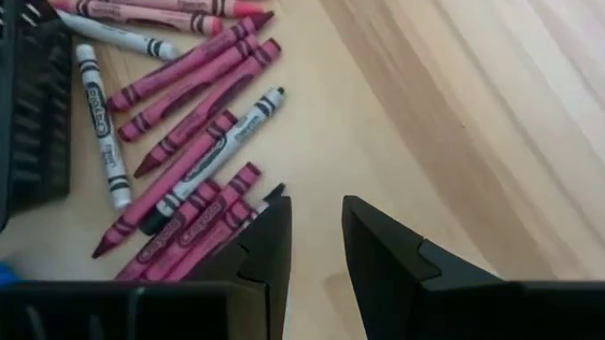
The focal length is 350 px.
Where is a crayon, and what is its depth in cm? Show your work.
Position in the image: (123, 227)
Edges: (94, 257), (231, 113)
Span in pixels = √((231 - 94)² + (257 - 113)²) = 199 px
Actual span ≈ 9.1 cm
Distance = focal length × actual span / span in pixels = 350 × 9.1 / 199 = 16.0 cm
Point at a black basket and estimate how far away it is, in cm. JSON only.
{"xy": [8, 38], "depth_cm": 12.4}
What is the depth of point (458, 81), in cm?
16.6
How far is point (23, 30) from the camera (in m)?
0.130
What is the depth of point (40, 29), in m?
0.144
